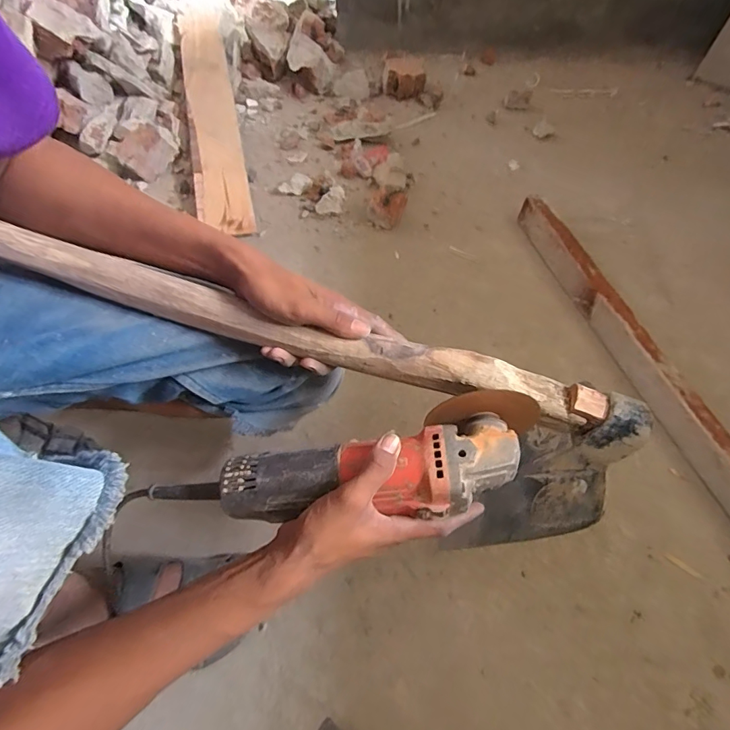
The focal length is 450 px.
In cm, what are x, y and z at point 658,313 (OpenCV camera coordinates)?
(51.7, -9.0, 77.3)

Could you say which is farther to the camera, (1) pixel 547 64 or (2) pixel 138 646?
(1) pixel 547 64

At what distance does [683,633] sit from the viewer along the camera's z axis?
49.4 cm

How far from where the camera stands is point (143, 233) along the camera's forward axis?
41.3 cm

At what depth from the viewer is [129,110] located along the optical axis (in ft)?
3.42

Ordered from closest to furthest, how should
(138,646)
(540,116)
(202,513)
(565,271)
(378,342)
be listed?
(138,646) → (378,342) → (202,513) → (565,271) → (540,116)

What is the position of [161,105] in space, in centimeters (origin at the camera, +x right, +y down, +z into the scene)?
(-45.5, -58.2, 109.0)

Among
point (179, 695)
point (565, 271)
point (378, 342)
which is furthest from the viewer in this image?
point (565, 271)

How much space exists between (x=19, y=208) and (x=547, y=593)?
0.67 meters

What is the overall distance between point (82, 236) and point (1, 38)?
0.16m

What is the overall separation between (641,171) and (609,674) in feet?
3.23

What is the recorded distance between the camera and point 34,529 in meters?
0.17

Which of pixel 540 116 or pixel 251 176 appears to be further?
pixel 540 116

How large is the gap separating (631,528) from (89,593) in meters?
0.64

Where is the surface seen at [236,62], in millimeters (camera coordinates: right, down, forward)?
(-305, -727, 1161)

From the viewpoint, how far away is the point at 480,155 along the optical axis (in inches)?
39.96

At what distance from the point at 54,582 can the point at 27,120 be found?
13.01 inches

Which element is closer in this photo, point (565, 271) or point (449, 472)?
point (449, 472)

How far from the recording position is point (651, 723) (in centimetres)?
44.9

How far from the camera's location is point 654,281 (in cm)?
80.2

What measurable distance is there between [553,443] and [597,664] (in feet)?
0.83

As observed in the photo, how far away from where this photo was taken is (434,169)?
1011 millimetres

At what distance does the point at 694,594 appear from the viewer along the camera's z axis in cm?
51.7
